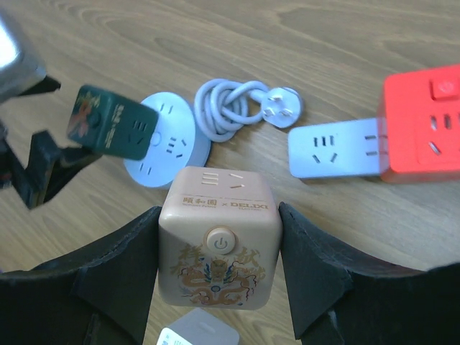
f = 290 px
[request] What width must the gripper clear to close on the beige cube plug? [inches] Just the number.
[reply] 2
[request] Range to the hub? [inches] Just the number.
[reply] 11
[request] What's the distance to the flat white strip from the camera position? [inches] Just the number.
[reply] 9
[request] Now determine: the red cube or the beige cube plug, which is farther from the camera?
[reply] red cube
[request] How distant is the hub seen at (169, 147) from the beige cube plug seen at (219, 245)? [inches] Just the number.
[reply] 7
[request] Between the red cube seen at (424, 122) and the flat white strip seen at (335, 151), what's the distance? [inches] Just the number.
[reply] 3
